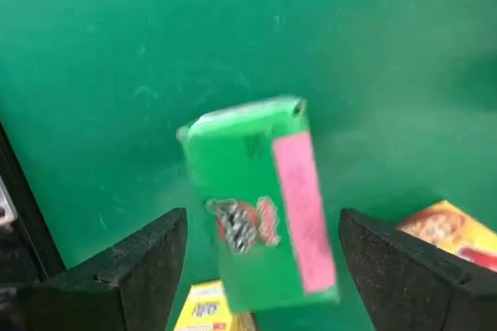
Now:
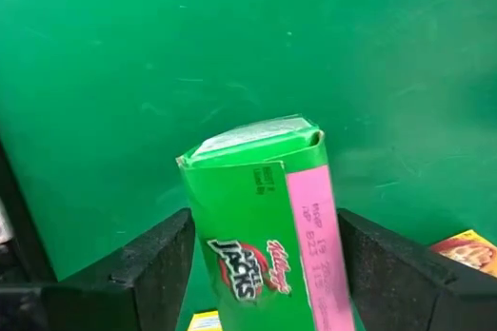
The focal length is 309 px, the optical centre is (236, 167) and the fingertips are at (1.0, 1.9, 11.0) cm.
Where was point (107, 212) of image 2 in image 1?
[107, 191]
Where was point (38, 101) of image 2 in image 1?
[36, 85]
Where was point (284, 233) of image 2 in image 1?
[272, 192]
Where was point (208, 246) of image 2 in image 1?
[206, 210]
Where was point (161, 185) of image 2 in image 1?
[158, 165]
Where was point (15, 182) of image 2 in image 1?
[18, 164]
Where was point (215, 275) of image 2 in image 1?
[213, 234]
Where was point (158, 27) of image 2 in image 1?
[151, 13]
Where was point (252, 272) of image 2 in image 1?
[247, 225]
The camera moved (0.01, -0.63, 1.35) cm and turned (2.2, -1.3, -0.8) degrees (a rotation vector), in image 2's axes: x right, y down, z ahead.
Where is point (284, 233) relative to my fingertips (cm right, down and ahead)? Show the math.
Match in image 1: (272, 192)
Lens distortion: small
Corrected for the turn = (272, 192) rotated by (-2.2, 1.3, 0.8) degrees = (279, 205)
Disparity in y = 205 - 233 = -28 px
Pixels from centre = 205 - 167 = 38 px
Depth = (focal length * move down - pixels from centre * move ahead) / disparity = (309 * (-0.63) - 38 * 1.35) / (-28) = (-194.67 - 51.3) / (-28) = -245.97 / (-28) = 8.8 cm
Right of the camera = (x - centre x) * depth / focal length = (284 - 236) * 8.8 / 309 = 1.4 cm
Down from the camera = (y - centre y) * depth / focal length = (233 - 167) * 8.8 / 309 = 1.9 cm
From the fingertips = (right, down, depth) - fingertips = (1.4, 1.9, 8.8) - (1.0, 1.9, 11.0) = (0.4, 0.0, -2.2) cm
Between the fingers? yes
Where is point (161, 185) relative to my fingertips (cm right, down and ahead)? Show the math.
Match in image 1: (158, 165)
Lens distortion: small
Corrected for the turn = (158, 165) rotated by (-2.2, 1.3, 0.8) degrees = (165, 176)
Disparity in y = 176 - 185 = -9 px, too small to triangulate
Estimated depth ≈ 22.2 cm
Right of the camera = (x - centre x) * depth / focal length = (161 - 236) * 22.2 / 309 = -5.4 cm
Down from the camera = (y - centre y) * depth / focal length = (185 - 167) * 22.2 / 309 = 1.3 cm
From the fingertips = (right, down, depth) - fingertips = (-5.4, 1.3, 22.2) - (1.0, 1.9, 11.0) = (-6.4, -0.6, 11.2) cm
Between the fingers? no
